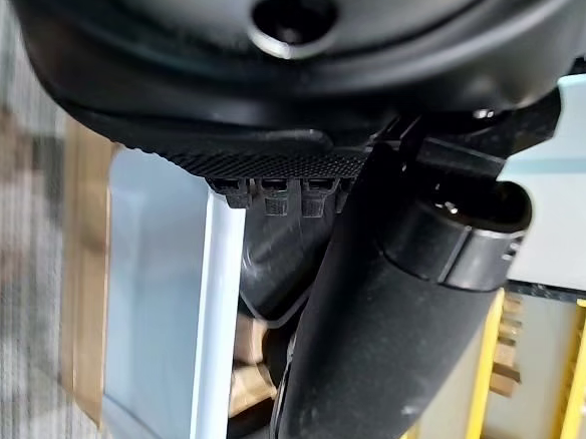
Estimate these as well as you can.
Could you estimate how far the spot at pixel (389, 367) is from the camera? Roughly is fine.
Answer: 6 cm
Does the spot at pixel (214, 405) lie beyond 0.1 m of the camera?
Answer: yes
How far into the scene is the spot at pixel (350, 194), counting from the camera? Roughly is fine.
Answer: 6 cm
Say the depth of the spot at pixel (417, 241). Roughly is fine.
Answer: 5 cm
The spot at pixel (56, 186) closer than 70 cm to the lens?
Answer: yes
